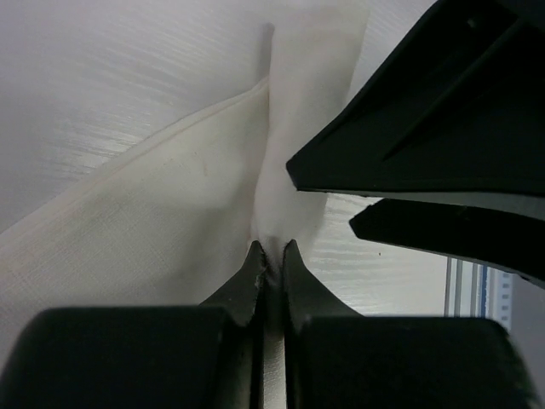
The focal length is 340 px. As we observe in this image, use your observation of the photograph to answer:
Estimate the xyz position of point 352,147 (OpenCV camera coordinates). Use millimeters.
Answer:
(25, -19, 109)

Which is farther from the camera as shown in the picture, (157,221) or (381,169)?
(157,221)

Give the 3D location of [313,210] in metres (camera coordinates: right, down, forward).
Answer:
(0.018, 0.002, 0.167)

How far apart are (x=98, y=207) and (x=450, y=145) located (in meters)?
0.117

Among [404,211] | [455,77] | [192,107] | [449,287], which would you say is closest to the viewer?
[455,77]

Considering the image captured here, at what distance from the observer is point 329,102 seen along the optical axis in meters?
0.161

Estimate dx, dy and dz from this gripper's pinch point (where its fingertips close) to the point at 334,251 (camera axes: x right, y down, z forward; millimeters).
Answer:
(35, 8, 44)

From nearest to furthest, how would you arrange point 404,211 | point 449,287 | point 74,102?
point 74,102
point 404,211
point 449,287

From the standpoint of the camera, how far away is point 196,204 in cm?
14.3

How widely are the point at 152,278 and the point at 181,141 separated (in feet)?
0.186

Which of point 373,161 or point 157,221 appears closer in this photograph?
point 373,161

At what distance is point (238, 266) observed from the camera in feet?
0.507

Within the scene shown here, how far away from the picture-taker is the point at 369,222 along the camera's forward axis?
178 mm

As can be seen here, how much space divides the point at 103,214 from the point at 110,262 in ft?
0.058

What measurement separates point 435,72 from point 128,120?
109mm

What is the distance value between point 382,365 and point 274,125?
0.454ft

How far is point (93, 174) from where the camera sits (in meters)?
0.119

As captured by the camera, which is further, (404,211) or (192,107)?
(404,211)

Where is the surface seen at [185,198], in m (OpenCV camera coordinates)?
(-0.039, -0.003, 0.140)

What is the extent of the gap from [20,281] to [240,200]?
0.086 m

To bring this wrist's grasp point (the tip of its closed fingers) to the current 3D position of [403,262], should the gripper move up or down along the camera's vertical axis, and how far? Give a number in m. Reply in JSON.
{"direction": "down", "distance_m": 0.021}

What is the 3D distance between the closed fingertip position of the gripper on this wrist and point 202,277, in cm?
3.4

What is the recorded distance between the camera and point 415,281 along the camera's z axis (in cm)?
24.5

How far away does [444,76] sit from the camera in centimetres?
9.8

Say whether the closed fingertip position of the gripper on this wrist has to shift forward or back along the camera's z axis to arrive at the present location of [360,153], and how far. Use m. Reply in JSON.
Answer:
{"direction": "back", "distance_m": 0.043}

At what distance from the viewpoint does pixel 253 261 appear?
12.0 centimetres

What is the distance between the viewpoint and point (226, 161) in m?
0.151
